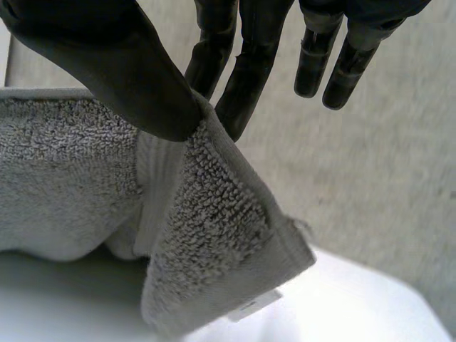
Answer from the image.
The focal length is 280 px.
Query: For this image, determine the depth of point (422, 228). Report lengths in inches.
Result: Maybe 22.8 in.
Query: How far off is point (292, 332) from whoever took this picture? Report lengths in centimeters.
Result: Somewhere near 41.7 cm.
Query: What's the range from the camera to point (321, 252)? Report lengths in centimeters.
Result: Approximately 63.1 cm.
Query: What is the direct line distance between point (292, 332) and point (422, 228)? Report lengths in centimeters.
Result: Roughly 36.9 cm in a straight line.
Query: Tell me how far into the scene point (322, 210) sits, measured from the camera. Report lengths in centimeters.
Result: 63.4 cm.
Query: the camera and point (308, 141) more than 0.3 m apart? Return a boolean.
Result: true
